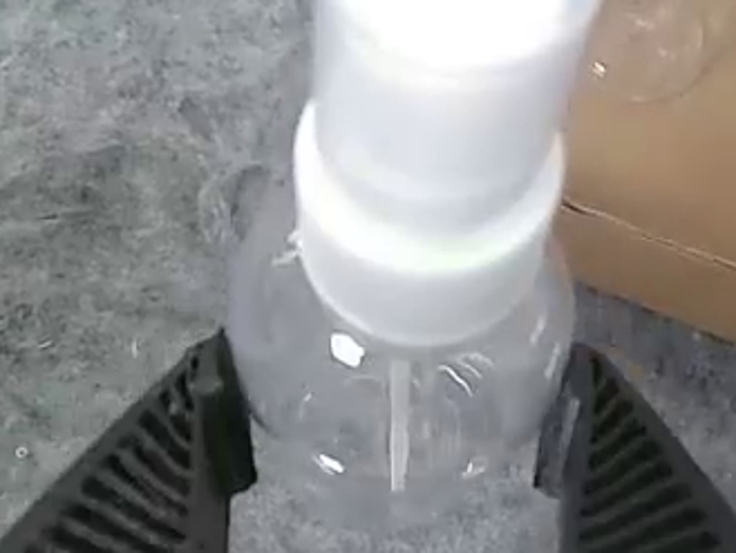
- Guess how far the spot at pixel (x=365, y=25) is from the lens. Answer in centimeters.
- 6.2 cm.
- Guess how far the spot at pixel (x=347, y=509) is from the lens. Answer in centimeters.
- 13.0 cm.
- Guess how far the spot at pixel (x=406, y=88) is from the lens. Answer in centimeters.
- 6.4 cm.
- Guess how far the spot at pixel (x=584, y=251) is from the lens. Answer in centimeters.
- 22.0 cm.
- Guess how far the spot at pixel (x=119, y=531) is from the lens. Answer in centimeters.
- 10.1 cm.
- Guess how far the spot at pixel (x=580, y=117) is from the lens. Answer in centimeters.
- 25.8 cm.
